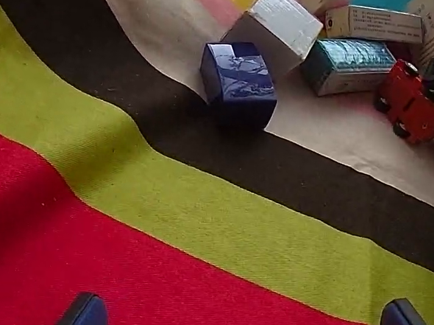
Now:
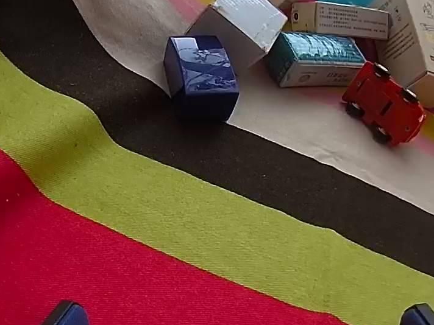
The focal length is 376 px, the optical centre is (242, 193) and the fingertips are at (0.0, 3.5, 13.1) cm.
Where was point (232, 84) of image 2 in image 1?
[269, 91]
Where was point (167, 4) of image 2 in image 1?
[203, 10]
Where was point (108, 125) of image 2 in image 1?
[146, 131]
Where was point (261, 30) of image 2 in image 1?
[297, 37]
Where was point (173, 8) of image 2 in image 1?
[209, 15]
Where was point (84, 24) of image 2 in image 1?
[121, 29]
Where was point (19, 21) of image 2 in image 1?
[56, 26]
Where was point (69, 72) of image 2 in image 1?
[107, 77]
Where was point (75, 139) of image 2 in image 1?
[113, 145]
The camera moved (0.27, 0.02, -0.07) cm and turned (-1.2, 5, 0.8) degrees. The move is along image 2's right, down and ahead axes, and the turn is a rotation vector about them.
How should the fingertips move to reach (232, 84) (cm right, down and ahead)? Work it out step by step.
In image 1: (269, 91)
Lens distortion: small
Corrected for the turn = (269, 91) rotated by (1.2, -5, -0.8) degrees = (235, 83)
Disparity in x = 235 - 232 = 3 px, too small to triangulate
Depth: about 18.5 cm
Right of the camera: about -0.5 cm
Down from the camera: about -5.6 cm
Offset = (right, down, depth) - fingertips = (-0.5, -5.6, 18.5) - (0.0, 3.5, 13.1) = (-0.5, -9.1, 5.4) cm
Would the fingertips close on that exact spot? no
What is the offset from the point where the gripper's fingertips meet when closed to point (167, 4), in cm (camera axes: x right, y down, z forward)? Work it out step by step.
In image 1: (203, 10)
Lens distortion: too large to triangulate
Depth: about 20.6 cm
Right of the camera: about -4.6 cm
Down from the camera: about -11.6 cm
Offset = (right, down, depth) - fingertips = (-4.6, -11.6, 20.6) - (0.0, 3.5, 13.1) = (-4.6, -15.1, 7.5) cm
Would the fingertips close on that exact spot? no
